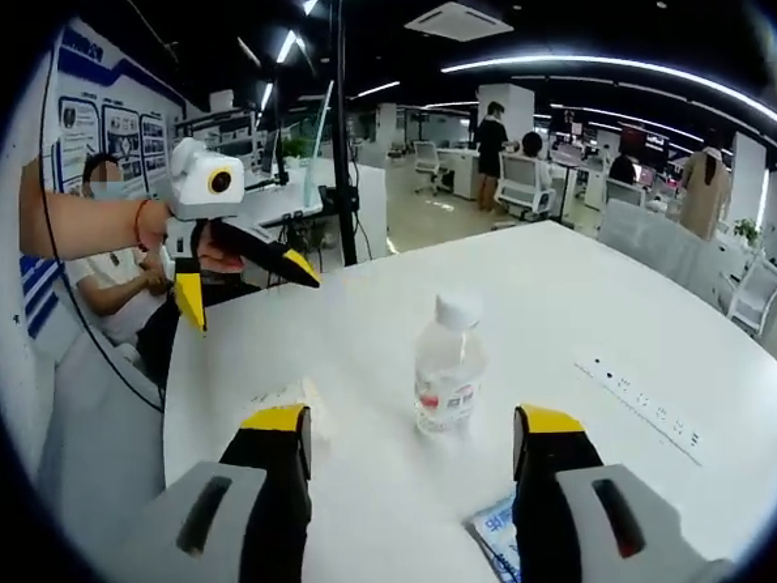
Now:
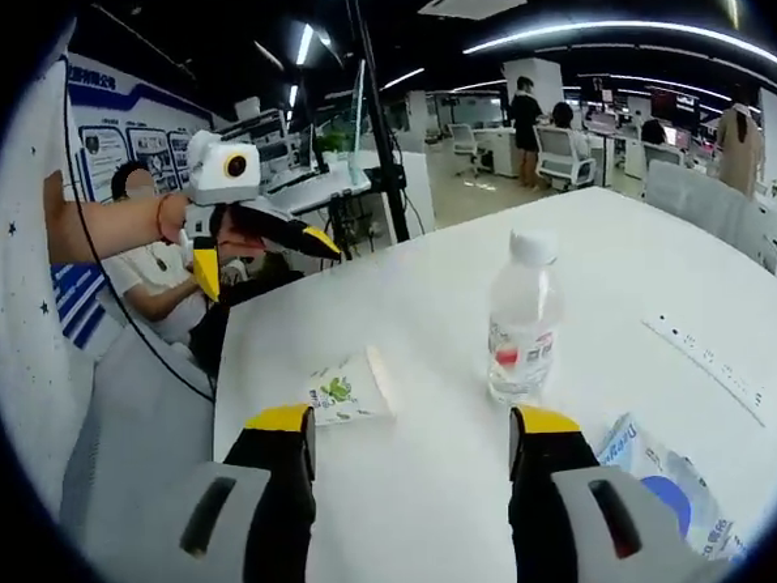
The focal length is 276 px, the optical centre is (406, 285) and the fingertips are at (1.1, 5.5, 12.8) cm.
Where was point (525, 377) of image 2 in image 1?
[450, 417]
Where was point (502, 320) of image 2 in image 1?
[425, 370]
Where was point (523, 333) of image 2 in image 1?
[444, 383]
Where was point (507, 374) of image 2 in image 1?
[430, 415]
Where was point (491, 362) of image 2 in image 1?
[416, 404]
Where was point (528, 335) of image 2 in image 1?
[449, 385]
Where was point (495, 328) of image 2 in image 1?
[419, 376]
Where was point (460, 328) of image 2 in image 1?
[396, 365]
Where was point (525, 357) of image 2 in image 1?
[446, 403]
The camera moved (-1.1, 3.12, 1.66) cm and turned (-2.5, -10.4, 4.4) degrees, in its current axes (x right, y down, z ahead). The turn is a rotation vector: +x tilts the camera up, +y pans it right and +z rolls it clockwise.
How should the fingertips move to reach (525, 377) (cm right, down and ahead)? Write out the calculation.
In image 1: (450, 417)
Lens distortion: too large to triangulate
Depth ≈ 20.6 cm
Right of the camera ≈ 9.9 cm
Down from the camera ≈ 7.6 cm
From the fingertips = (right, down, depth) - fingertips = (9.9, 7.6, 20.6) - (1.1, 5.5, 12.8) = (8.8, 2.1, 7.8) cm
Would the fingertips close on that exact spot? no
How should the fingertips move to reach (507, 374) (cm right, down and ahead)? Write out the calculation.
In image 1: (430, 415)
Lens distortion: too large to triangulate
Depth ≈ 21.1 cm
Right of the camera ≈ 8.4 cm
Down from the camera ≈ 7.4 cm
From the fingertips = (right, down, depth) - fingertips = (8.4, 7.4, 21.1) - (1.1, 5.5, 12.8) = (7.3, 1.9, 8.3) cm
Would the fingertips close on that exact spot? no
